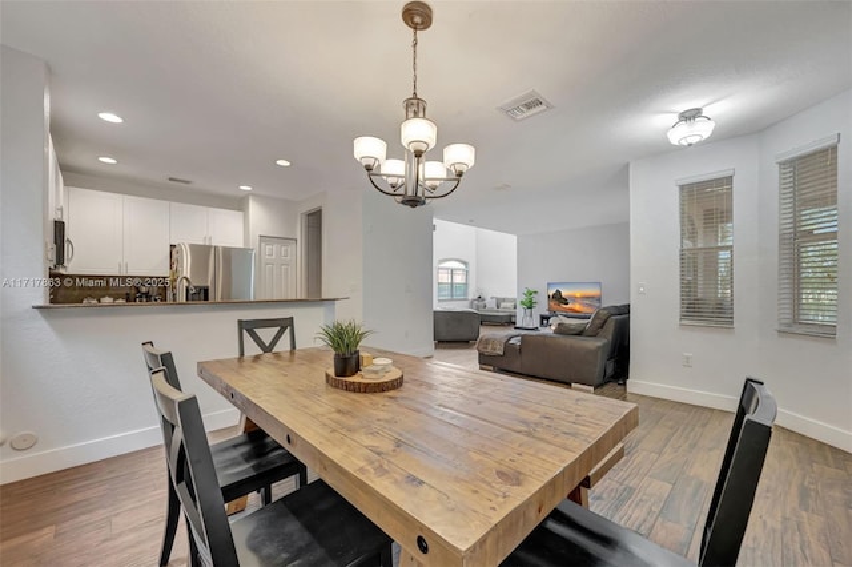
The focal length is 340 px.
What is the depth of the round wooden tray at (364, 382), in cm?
141.0
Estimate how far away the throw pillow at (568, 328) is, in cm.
422.9
